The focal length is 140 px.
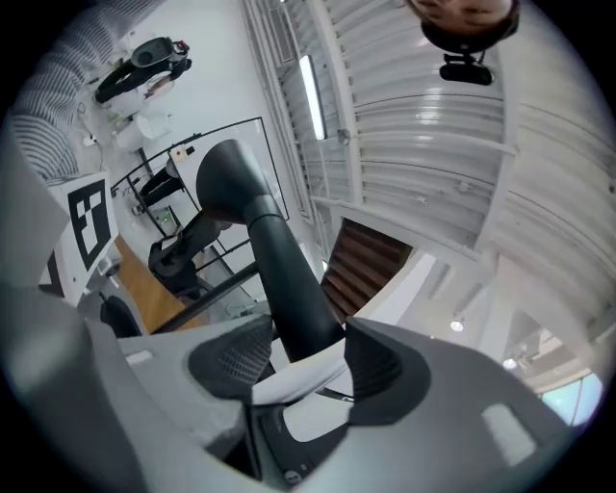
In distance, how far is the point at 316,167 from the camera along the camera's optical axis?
2809mm

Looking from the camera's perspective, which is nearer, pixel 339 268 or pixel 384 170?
pixel 384 170

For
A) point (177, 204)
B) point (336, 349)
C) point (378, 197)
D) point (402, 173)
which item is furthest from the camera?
point (177, 204)

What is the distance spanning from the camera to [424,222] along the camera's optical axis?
1.44 meters

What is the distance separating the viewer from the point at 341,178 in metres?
2.41

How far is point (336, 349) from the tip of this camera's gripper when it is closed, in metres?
1.20

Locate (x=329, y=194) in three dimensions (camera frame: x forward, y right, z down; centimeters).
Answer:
(266.4, 38.5, -96.6)

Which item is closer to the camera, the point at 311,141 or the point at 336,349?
the point at 336,349

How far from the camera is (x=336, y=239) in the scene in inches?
109.20

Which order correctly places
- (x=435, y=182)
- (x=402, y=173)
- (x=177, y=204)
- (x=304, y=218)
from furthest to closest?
(x=304, y=218) → (x=177, y=204) → (x=402, y=173) → (x=435, y=182)

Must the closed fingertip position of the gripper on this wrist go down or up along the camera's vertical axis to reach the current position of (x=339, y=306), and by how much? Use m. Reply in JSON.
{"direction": "down", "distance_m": 1.151}

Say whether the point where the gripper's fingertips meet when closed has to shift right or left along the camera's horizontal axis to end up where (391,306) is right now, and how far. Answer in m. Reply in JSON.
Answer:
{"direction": "right", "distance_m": 0.948}

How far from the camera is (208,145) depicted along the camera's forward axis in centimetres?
98.3

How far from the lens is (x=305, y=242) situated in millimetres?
4237

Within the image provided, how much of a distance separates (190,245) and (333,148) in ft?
7.91

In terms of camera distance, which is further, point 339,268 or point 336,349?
point 339,268

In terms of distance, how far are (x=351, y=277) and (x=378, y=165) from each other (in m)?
1.88

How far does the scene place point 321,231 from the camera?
3323 mm

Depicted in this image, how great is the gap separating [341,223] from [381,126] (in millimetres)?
1674

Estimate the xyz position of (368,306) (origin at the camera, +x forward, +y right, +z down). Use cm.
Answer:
(114.6, 50.5, 52.5)

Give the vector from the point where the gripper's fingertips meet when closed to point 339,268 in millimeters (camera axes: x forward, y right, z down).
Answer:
(2698, 594, 390)

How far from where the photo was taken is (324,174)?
250.1 centimetres

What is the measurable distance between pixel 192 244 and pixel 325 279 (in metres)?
2.67

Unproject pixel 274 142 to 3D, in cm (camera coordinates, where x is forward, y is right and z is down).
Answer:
(272.4, -75.1, -222.8)

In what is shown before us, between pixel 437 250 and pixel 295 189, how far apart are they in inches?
120.54

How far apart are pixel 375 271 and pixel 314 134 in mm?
2665

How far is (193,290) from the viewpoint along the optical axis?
1001 millimetres
